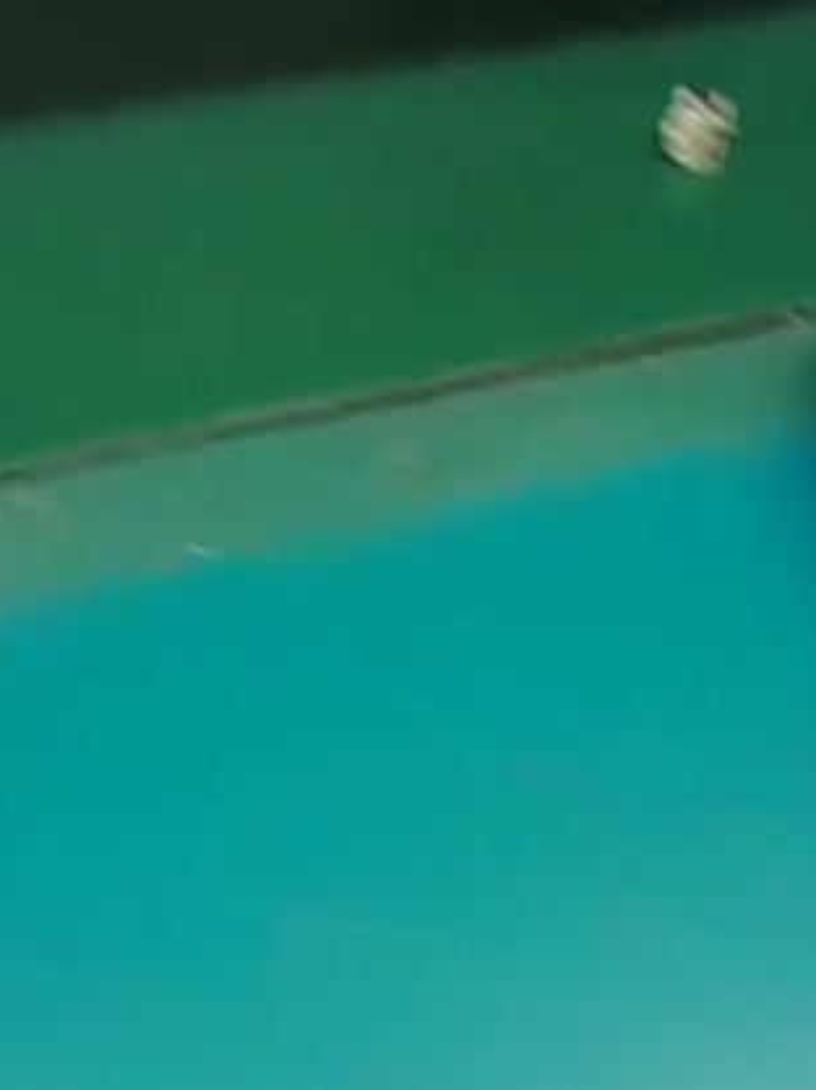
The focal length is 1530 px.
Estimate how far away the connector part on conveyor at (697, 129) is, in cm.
49.0
